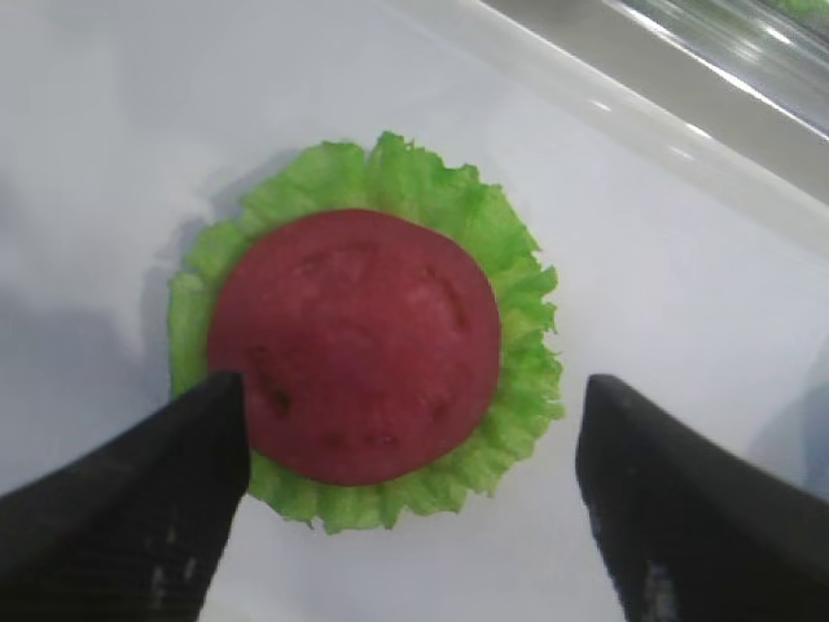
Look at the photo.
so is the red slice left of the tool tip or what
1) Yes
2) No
1
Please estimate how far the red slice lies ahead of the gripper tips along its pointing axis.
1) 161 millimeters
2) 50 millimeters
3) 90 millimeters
2
